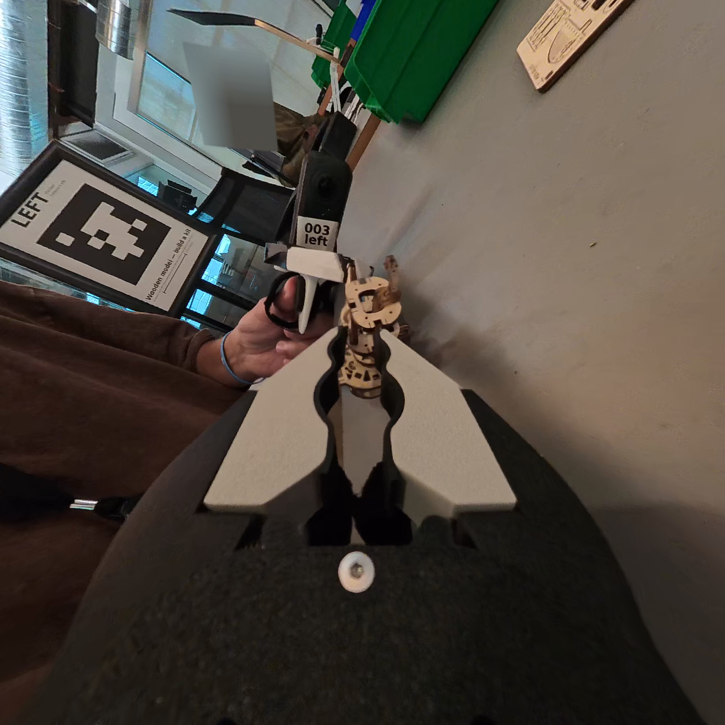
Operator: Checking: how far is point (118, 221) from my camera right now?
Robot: 587 millimetres
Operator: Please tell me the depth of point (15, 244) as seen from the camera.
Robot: 503 millimetres
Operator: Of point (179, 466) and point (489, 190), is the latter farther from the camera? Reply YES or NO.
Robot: YES
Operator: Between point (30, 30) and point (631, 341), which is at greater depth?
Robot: point (30, 30)
